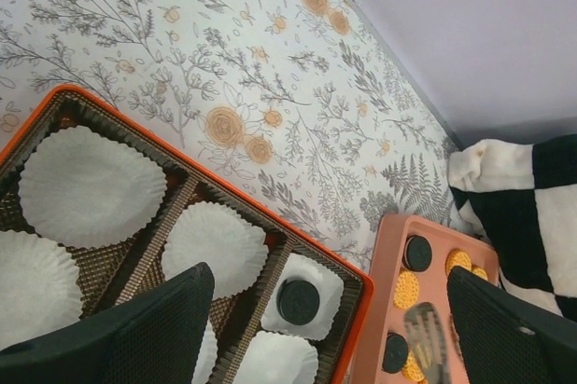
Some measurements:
Input: Which is in closer range of the fingertips, the tray at (119, 267) or the orange cookie at (408, 288)?
Output: tray
